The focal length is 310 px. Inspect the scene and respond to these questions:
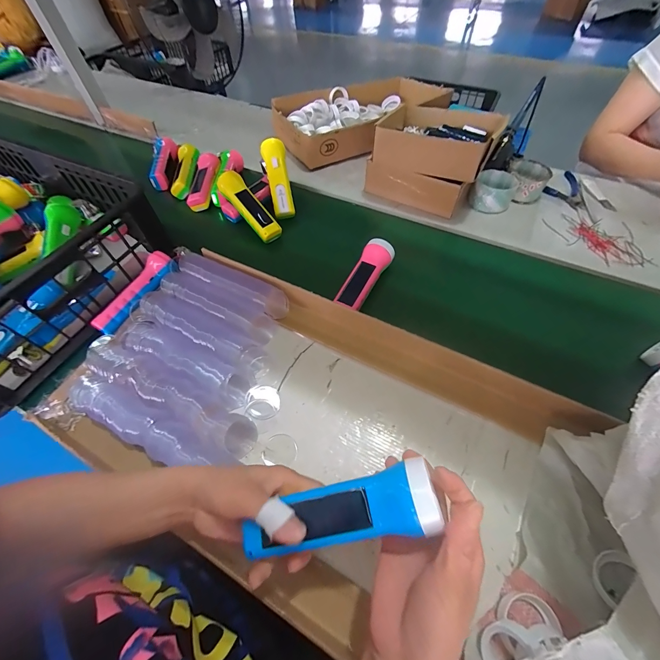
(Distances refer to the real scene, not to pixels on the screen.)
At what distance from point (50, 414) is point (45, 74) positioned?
1311 mm

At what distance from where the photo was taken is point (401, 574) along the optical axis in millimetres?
238

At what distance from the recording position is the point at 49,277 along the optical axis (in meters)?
0.404

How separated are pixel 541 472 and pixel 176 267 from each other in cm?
60.2

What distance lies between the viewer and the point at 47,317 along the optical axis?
1.420 feet

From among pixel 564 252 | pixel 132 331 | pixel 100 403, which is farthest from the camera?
pixel 564 252

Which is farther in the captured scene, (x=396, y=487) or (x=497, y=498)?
(x=497, y=498)

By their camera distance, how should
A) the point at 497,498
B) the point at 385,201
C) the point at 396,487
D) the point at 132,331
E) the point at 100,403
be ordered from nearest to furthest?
1. the point at 396,487
2. the point at 497,498
3. the point at 100,403
4. the point at 132,331
5. the point at 385,201

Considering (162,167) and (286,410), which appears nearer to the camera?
(286,410)

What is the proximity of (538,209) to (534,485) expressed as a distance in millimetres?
549

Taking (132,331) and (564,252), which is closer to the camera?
(132,331)

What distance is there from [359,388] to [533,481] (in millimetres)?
231

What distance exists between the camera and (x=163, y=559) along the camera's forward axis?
0.341m

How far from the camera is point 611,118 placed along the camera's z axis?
2.310 feet

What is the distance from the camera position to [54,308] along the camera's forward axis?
436 mm

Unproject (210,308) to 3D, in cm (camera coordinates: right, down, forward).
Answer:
(-18.8, -3.4, 48.5)

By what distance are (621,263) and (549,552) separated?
49.9 centimetres

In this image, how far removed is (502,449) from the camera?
38.4cm

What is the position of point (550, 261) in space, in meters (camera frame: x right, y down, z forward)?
(0.400, -0.125, 0.564)

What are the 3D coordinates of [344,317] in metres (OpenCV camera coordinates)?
(0.023, -0.019, 0.475)

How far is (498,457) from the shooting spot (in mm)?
381

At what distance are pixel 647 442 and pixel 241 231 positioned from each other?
0.689 m

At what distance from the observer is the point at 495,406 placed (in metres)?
0.405
